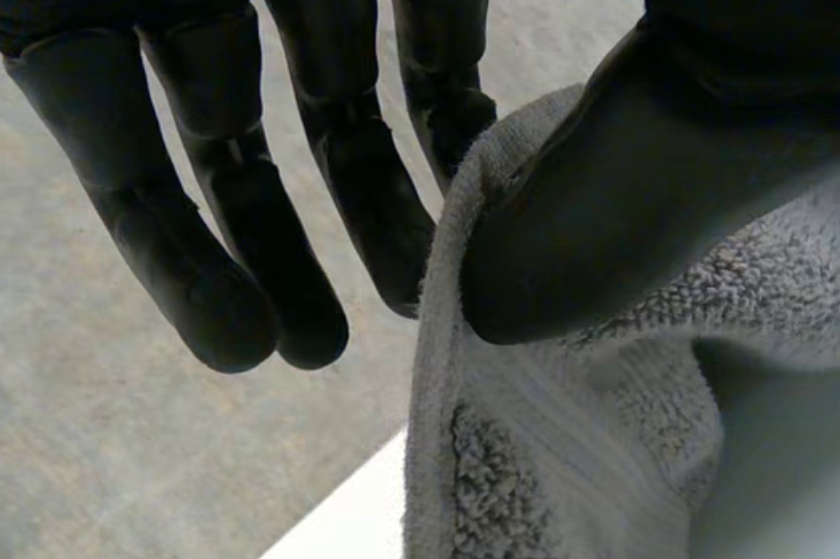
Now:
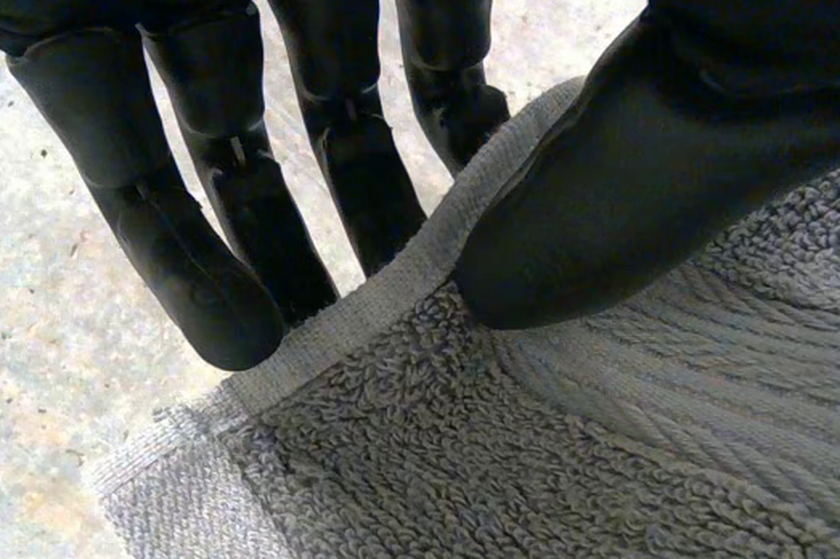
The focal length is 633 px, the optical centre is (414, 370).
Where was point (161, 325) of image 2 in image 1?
hidden
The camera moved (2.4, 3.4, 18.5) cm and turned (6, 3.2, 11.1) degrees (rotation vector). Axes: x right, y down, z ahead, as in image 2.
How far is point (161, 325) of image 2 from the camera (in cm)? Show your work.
Same point in image 1: hidden, so can't triangulate
Depth by eye ~ 44.3 cm
